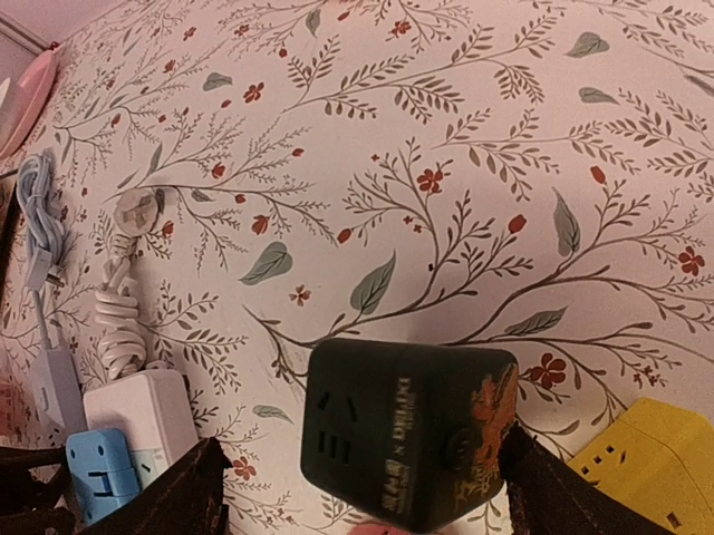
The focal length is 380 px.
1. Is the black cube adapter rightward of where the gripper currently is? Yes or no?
yes
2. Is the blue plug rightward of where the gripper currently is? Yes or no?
no
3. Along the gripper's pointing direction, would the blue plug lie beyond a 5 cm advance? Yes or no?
no
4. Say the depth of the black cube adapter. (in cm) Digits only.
8.2
